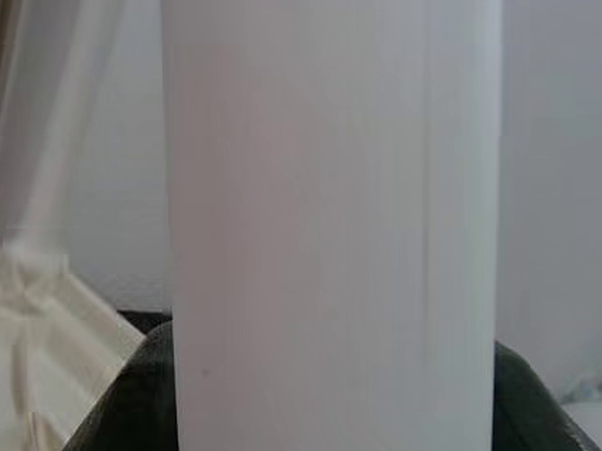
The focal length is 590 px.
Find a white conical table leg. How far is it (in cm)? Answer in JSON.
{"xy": [332, 78], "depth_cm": 5.5}
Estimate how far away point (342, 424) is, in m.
0.055
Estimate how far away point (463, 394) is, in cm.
5.8
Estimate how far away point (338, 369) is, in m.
0.055
